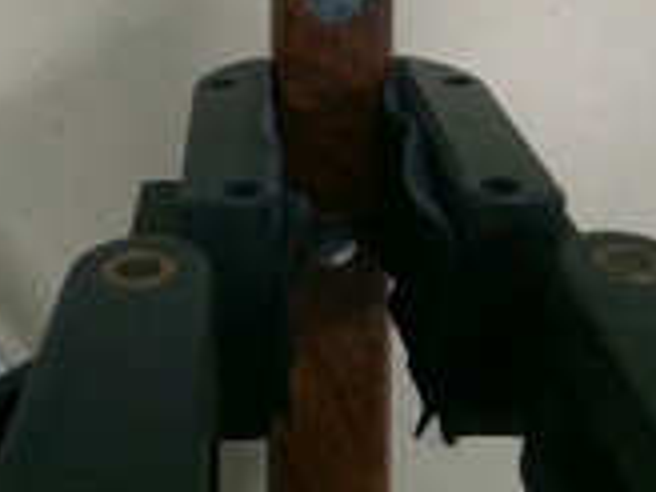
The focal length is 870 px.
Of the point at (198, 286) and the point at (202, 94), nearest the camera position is the point at (198, 286).
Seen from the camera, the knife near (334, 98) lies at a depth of 9.3 cm.
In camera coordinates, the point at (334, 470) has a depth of 10.4 cm.
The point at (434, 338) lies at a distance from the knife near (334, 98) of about 2.8 cm.
